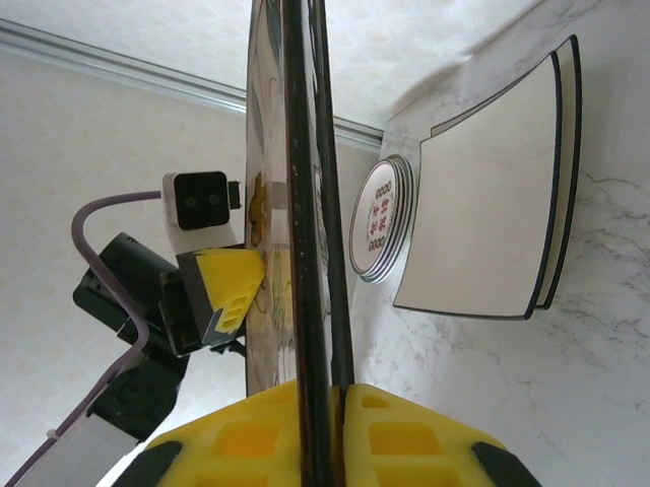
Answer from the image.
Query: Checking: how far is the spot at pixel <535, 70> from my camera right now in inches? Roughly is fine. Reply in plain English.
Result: Seen from the camera, the spot at pixel <535, 70> lies at a depth of 13 inches.
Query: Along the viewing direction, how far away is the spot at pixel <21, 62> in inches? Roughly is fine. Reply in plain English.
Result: From the viewpoint of this photo, the spot at pixel <21, 62> is 26 inches away.
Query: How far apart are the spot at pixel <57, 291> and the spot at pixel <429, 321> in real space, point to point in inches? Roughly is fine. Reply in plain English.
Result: The vector from the spot at pixel <57, 291> to the spot at pixel <429, 321> has a length of 24 inches.
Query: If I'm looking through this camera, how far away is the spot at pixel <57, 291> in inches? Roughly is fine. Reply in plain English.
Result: The spot at pixel <57, 291> sits 27 inches from the camera.
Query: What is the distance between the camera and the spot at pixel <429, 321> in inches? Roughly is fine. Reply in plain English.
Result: The image puts the spot at pixel <429, 321> at a depth of 19 inches.
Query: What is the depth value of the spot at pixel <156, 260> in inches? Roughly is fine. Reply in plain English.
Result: The z-distance from the camera to the spot at pixel <156, 260> is 14 inches.
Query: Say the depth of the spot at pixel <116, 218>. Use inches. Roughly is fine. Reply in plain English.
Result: The z-distance from the camera to the spot at pixel <116, 218> is 28 inches.
